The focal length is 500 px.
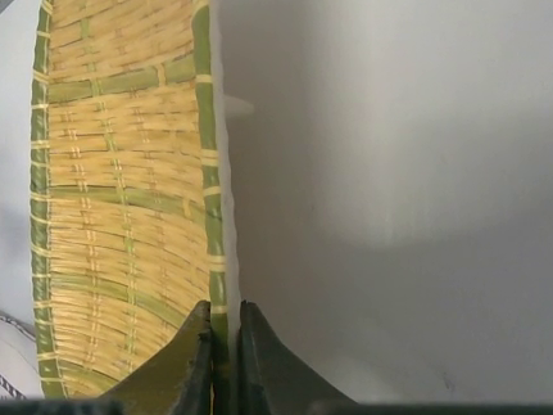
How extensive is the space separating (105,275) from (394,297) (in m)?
0.139

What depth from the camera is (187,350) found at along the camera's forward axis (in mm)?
98

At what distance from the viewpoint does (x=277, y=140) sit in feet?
0.522

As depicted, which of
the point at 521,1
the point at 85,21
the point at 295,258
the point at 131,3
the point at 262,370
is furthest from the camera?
the point at 85,21

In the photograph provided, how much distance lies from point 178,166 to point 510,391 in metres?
0.122

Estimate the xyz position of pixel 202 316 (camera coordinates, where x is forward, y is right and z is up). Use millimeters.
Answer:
(122, -19, -27)

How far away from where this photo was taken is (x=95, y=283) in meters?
0.224

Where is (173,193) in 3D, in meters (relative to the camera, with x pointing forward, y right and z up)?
(0.182, -0.038, 0.005)

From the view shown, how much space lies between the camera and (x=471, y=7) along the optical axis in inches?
4.57

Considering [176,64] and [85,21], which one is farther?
[85,21]

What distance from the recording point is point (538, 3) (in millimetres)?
107

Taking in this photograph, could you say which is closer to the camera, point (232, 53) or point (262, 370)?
point (262, 370)

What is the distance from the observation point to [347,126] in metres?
0.141

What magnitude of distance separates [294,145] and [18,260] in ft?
0.919

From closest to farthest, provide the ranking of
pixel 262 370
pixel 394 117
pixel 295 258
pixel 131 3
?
pixel 262 370
pixel 394 117
pixel 295 258
pixel 131 3

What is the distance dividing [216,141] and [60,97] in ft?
0.424

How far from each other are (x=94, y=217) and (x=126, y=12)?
0.088 meters

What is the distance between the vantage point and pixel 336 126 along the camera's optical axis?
0.143 metres

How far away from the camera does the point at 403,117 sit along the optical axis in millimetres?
129

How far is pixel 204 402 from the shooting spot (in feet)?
0.234

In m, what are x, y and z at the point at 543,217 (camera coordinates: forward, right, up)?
(0.108, 0.055, -0.002)

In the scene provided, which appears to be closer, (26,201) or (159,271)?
(159,271)
